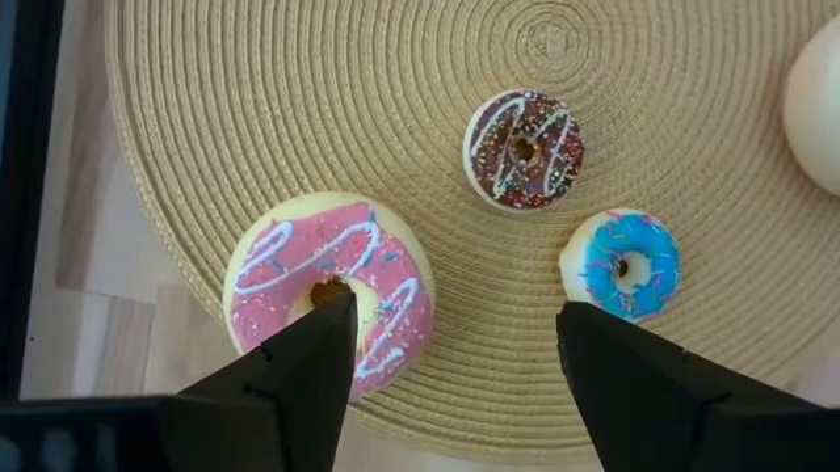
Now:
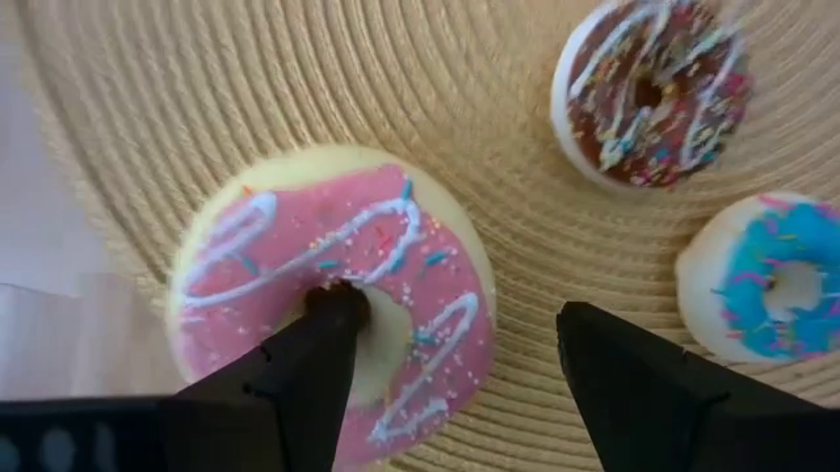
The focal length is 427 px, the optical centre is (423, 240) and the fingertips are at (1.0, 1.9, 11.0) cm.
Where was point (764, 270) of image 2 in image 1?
[609, 259]
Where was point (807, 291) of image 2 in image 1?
[641, 271]
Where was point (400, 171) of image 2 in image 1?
[367, 205]
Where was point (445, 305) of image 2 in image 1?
[397, 286]
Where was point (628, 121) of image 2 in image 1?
[507, 168]
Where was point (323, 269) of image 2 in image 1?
[322, 267]
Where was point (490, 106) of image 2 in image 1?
[427, 162]
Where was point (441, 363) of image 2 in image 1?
[397, 324]
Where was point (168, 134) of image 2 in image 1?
[218, 189]
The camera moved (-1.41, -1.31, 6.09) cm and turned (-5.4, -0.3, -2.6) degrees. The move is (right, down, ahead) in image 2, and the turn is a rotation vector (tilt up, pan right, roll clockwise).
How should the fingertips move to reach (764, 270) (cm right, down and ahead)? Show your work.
Same point in image 1: (609, 259)
Lens distortion: small
Corrected for the turn = (609, 259) rotated by (5.4, 0.3, 2.6) degrees = (611, 227)
Shift in x = 611 − 764 = -153 px
Pixels from centre = 611 − 423 = 188 px
Depth = (focal length × move right − pixels from centre × move ahead) / shift = (427 × (-1.41) − 188 × 6.09) / (-153) = (-602.07 − 1144.92) / (-153) = -1746.99 / (-153) = 11.4 cm
Right of the camera = (x − centre x) × depth / focal length = (764 − 423) × 11.4 / 427 = 9.1 cm
Down from the camera = (y − centre y) × depth / focal length = (270 − 240) × 11.4 / 427 = 0.8 cm
From the fingertips = (right, down, depth) − fingertips = (9.1, 0.8, 11.4) − (1.0, 1.9, 11.0) = (8.1, -1.1, 0.4) cm
Between the fingers? no
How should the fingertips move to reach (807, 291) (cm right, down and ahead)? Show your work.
Same point in image 1: (641, 271)
Lens distortion: small
Corrected for the turn = (641, 271) rotated by (5.4, 0.3, 2.6) degrees = (642, 241)
Shift in x = 642 − 807 = -165 px
Pixels from centre = 642 − 423 = 219 px
Depth = (focal length × move right − pixels from centre × move ahead) / shift = (427 × (-1.41) − 219 × 6.09) / (-165) = (-602.07 − 1333.71) / (-165) = -1935.78 / (-165) = 11.7 cm
Right of the camera ≈ 10.7 cm
Down from the camera ≈ 1.4 cm
From the fingertips = (right, down, depth) − fingertips = (10.7, 1.4, 11.7) − (1.0, 1.9, 11.0) = (9.7, -0.5, 0.7) cm
Between the fingers? no
